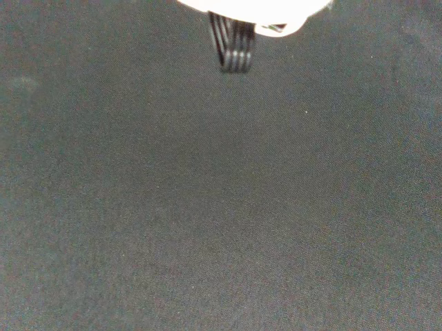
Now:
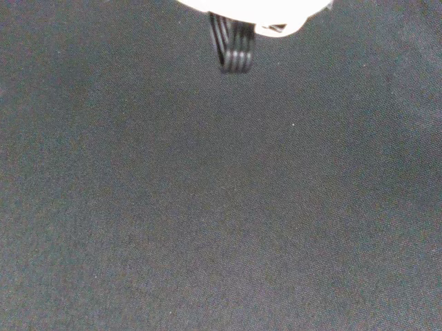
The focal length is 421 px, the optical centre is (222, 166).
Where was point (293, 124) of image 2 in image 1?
[305, 111]
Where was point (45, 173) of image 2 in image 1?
[76, 159]
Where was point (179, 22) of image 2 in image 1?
[200, 19]
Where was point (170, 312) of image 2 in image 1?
[192, 287]
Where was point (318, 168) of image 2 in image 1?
[329, 151]
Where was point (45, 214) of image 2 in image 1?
[76, 197]
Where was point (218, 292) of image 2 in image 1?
[237, 268]
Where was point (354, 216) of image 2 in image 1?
[364, 195]
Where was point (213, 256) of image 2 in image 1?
[232, 234]
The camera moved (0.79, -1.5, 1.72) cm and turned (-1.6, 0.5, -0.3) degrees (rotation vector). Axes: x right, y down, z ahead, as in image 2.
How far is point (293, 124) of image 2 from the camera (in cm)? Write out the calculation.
In image 1: (305, 111)
Lens distortion: small
With the camera's turn undone = (305, 111) rotated by (1.6, -0.5, 0.3) degrees = (302, 100)
Disparity in y = 100 − 124 = -24 px
Pixels from centre = 100 − 166 = -66 px
Depth = (focal length × move down − pixels from centre × move ahead) / disparity = (421 × (-1.5) − (-66) × 1.72) / (-24) = (-631.5 − (-113.52)) / (-24) = -517.98 / (-24) = 21.6 cm
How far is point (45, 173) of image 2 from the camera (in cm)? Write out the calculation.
In image 1: (76, 159)
Lens distortion: small
With the camera's turn undone = (76, 159) rotated by (1.6, -0.5, 0.3) degrees = (72, 146)
Disparity in x = 72 − 45 = 27 px
Pixels from centre = 72 − 222 = -150 px
Depth = (focal length × move right − pixels from centre × move ahead) / disparity = (421 × 0.79 − (-150) × 1.72) / 27 = (332.59 − (-258)) / 27 = 590.59 / 27 = 21.9 cm
